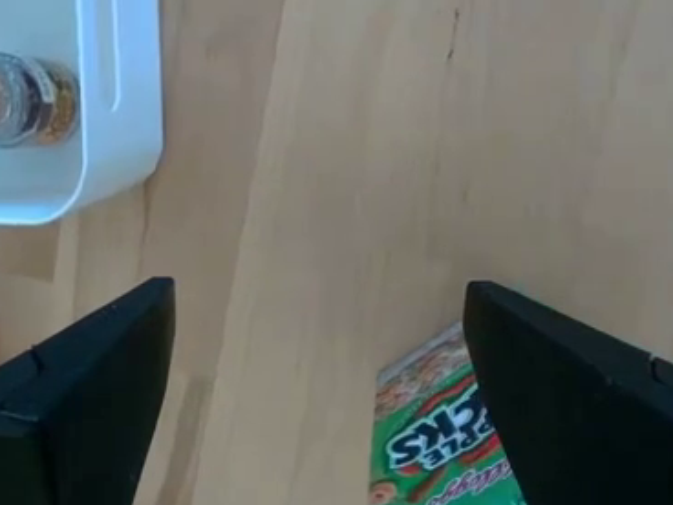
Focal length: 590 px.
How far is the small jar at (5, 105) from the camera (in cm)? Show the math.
True size ≈ 3.7 cm
Edge pixels: (5, 53), (5, 145)
Size in the image = 145 - 53 = 92 px
Distance from the camera = focal length · true size / size in the image = 590 · 3.7 / 92 = 23.7 cm
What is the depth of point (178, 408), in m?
0.293
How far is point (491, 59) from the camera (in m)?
0.244
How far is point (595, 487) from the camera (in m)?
0.070
